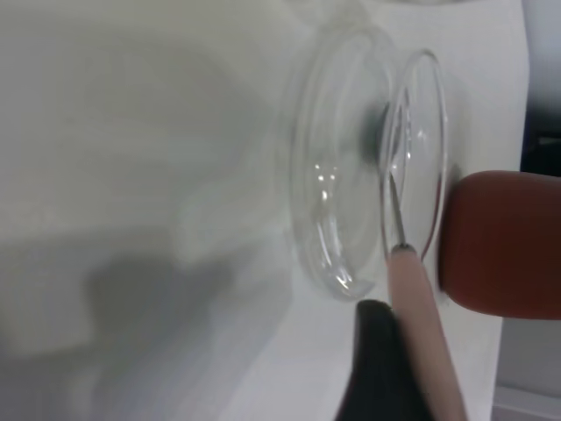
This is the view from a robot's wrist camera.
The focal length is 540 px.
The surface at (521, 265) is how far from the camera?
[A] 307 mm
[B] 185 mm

[A] 307 mm

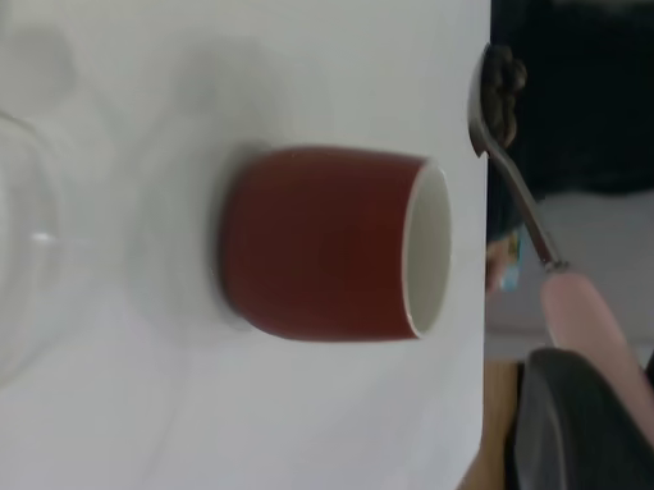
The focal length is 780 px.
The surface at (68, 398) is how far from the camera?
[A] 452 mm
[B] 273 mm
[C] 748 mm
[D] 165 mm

[B] 273 mm

